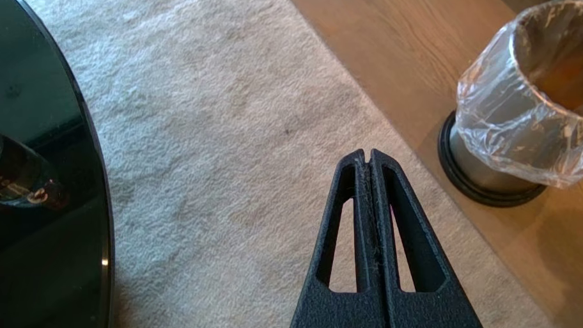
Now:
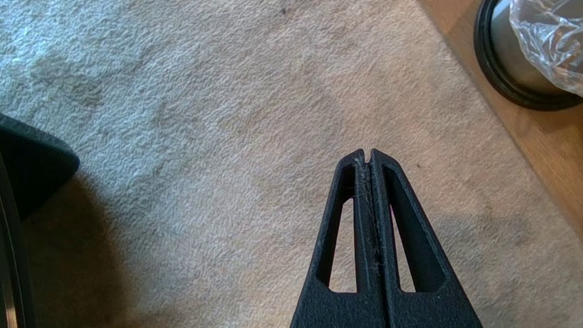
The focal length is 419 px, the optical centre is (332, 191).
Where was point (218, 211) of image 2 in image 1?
[223, 293]
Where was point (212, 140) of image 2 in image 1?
[223, 231]
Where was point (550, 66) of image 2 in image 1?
[487, 155]
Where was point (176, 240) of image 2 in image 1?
[183, 320]
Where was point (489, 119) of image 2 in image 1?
[456, 214]
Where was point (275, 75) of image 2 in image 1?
[279, 179]
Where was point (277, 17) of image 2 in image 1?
[281, 136]
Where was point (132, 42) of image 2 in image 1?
[164, 153]
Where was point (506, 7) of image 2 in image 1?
[459, 128]
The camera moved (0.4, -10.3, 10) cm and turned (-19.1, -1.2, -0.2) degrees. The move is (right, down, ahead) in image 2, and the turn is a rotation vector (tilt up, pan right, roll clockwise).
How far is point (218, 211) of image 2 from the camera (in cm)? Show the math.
Same point in image 1: (223, 293)
Lens distortion: small
With the camera's turn undone = (223, 293) rotated by (19.1, 1.2, 0.2) degrees = (235, 151)
Parallax in y = 151 − 211 = -60 px
Pixels from centre = 151 − 191 = -40 px
Depth = (focal length × move down − pixels from centre × move ahead) ÷ parallax = (419 × (-10.3) − (-40) × 10) ÷ (-60) = (-4315.7 − (-400)) ÷ (-60) = -3915.7 ÷ (-60) = 65.3 cm
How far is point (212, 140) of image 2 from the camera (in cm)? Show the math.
Same point in image 1: (223, 231)
Lens distortion: small
With the camera's turn undone = (223, 231) rotated by (19.1, 1.2, 0.2) degrees = (230, 89)
Parallax in y = 89 − 140 = -51 px
Pixels from centre = 89 − 191 = -102 px
Depth = (focal length × move down − pixels from centre × move ahead) ÷ parallax = (419 × (-10.3) − (-102) × 10) ÷ (-51) = (-4315.7 − (-1020)) ÷ (-51) = -3295.7 ÷ (-51) = 64.6 cm
